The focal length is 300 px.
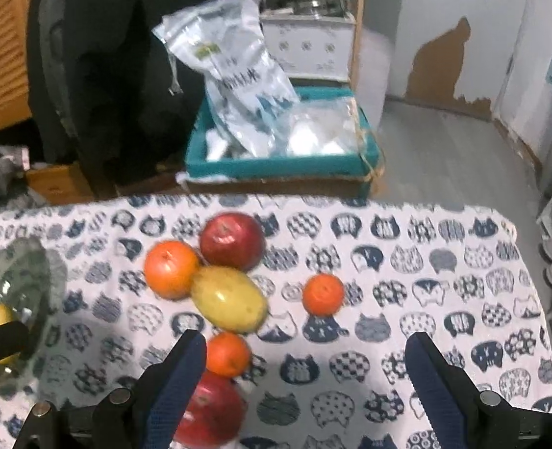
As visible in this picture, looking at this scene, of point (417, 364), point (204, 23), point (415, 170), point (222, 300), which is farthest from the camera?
point (415, 170)

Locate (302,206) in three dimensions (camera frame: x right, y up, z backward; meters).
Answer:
(0.034, 0.023, -0.387)

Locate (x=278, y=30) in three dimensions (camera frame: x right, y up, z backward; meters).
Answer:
(-0.005, 0.457, -0.607)

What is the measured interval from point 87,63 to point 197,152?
1.026 feet

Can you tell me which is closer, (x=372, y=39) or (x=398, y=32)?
(x=372, y=39)

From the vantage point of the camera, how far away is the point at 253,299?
27.7 cm

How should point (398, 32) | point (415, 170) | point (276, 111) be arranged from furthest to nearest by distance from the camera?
point (398, 32)
point (415, 170)
point (276, 111)

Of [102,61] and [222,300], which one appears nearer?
[222,300]

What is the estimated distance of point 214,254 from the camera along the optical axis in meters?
0.31

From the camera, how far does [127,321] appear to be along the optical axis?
0.30 meters

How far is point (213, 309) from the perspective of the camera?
0.27 metres

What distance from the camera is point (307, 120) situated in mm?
539

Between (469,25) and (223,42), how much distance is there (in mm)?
1364

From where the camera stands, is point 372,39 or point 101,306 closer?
point 101,306

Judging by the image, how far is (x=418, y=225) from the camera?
0.36 meters

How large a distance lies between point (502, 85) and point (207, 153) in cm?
168.7

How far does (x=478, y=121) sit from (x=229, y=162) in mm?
1608

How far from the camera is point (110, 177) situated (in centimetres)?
93.0

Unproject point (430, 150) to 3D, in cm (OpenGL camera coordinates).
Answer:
(66.5, 33.9, -117.7)

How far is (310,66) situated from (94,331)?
0.70 meters

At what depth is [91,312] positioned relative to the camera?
29.5cm

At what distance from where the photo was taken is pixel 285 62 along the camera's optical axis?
2.196 ft

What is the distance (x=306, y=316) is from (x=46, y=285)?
32.7 cm
